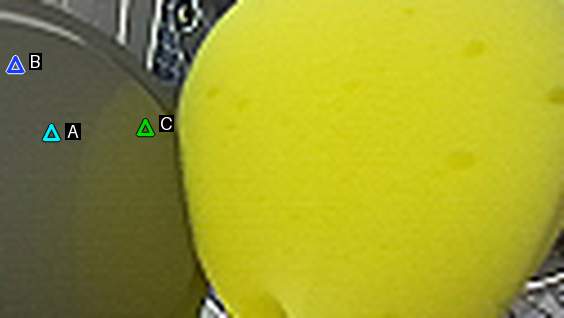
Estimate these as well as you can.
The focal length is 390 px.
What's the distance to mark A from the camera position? 10.5 cm
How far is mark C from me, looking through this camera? 12.4 cm
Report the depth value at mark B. 10.2 cm
